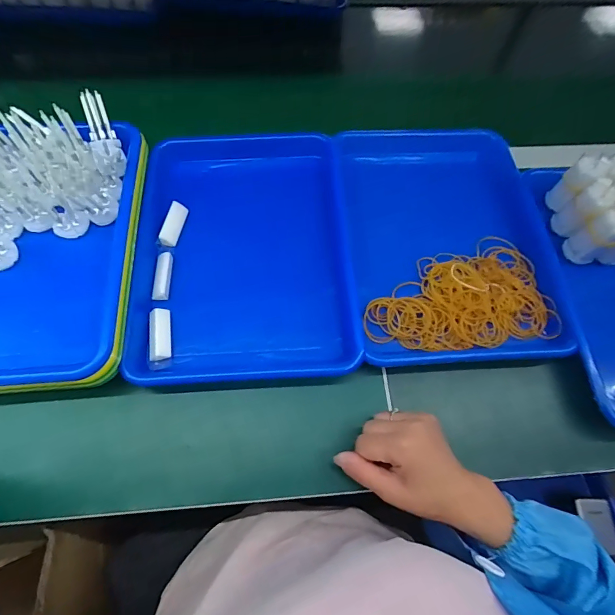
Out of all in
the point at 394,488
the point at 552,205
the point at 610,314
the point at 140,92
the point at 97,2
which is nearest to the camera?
the point at 394,488

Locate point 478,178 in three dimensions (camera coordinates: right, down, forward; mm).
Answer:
(250, -189, 533)

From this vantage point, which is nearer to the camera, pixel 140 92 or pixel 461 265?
pixel 461 265

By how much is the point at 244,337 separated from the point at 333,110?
669mm

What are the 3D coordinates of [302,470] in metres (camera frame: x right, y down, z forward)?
(-0.005, 0.166, 0.373)

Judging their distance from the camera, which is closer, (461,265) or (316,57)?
(461,265)

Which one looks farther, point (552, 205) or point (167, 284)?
point (552, 205)

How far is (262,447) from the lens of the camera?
38.4cm

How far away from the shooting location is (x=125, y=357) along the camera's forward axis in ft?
1.189

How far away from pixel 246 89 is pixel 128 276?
26.05 inches

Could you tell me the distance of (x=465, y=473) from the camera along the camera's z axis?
1.082 feet

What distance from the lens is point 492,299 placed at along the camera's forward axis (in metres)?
0.424

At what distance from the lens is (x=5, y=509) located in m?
0.355

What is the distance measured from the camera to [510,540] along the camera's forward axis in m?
0.305

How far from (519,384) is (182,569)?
1.395 ft

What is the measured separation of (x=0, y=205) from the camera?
403 millimetres

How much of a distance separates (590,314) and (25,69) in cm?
128.6

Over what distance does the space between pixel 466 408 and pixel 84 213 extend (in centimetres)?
47.6

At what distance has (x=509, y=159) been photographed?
0.508 metres

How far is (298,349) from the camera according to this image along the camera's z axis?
1.333 feet

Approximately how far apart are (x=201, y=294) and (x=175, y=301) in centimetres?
3.0

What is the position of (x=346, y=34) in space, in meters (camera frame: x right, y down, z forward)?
(0.080, -0.561, 0.752)

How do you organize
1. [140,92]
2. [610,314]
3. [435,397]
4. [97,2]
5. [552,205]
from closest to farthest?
[435,397] < [552,205] < [97,2] < [610,314] < [140,92]
